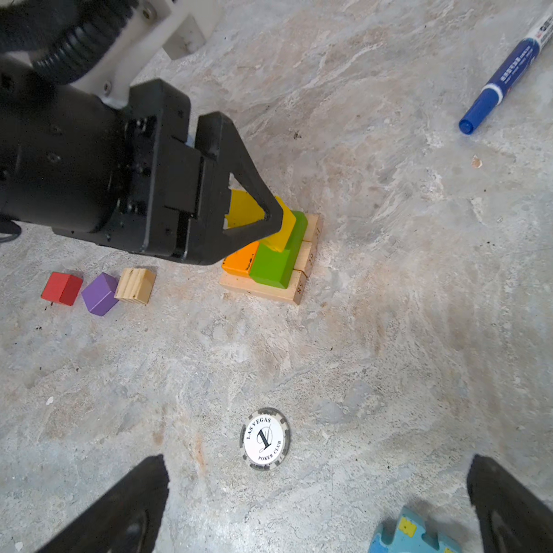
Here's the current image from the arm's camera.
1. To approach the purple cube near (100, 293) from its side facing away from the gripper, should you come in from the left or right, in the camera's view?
Left
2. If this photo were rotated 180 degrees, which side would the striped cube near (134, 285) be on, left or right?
Right
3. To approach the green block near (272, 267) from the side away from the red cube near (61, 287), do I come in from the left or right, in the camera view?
Right
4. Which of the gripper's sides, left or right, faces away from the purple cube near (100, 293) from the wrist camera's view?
Right
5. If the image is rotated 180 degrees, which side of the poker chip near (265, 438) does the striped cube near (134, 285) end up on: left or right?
Right
